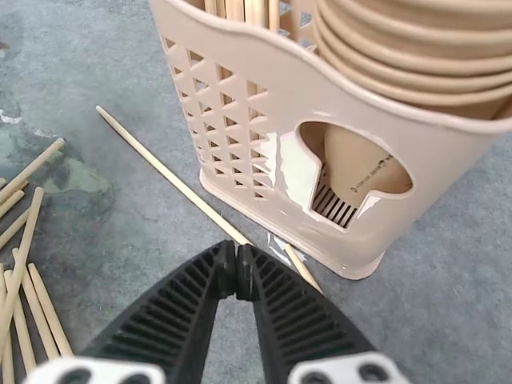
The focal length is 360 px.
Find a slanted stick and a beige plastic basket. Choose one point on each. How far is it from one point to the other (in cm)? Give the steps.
Slanted stick: at (6, 315), depth ≈ 22.4 cm
Beige plastic basket: at (258, 143), depth ≈ 17.5 cm
Difference in the image plane ≈ 18.8 cm
Depth difference = 22.4 - 17.5 = 4.9 cm
Total distance = sqrt(difference in the image plane^2 + depth difference^2) = sqrt(18.8^2 + 4.9^2) = 19.4 cm
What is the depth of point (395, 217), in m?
0.156
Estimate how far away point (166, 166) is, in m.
0.282
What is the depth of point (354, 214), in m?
0.175
